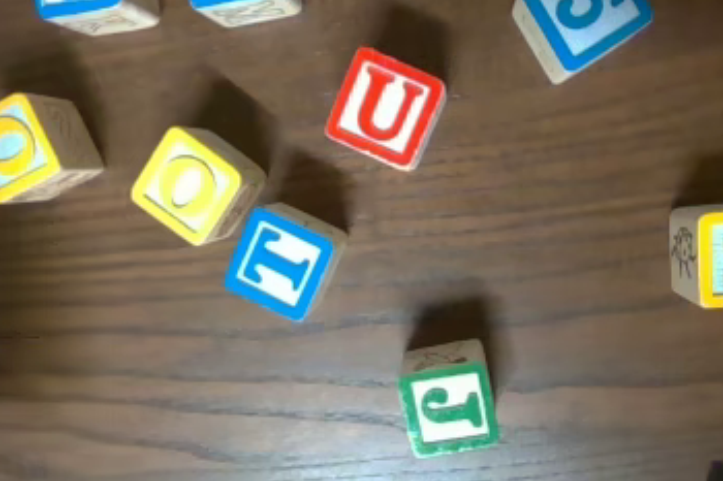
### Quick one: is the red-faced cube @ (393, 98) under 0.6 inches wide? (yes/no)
No

